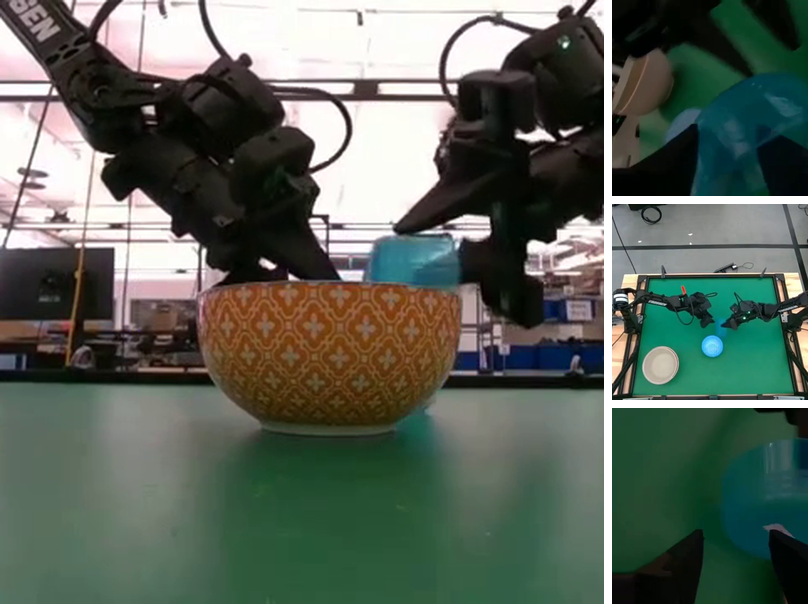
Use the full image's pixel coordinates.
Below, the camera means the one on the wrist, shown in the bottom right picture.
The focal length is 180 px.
Does the hand's line of travel pass the bowl at pixel x=792, y=501 at a distance of 2.6 cm or less? Yes or no?
No.

How far is it, along the gripper's heading, from the fingertips to the bowl at pixel x=792, y=501?
0.8 cm.

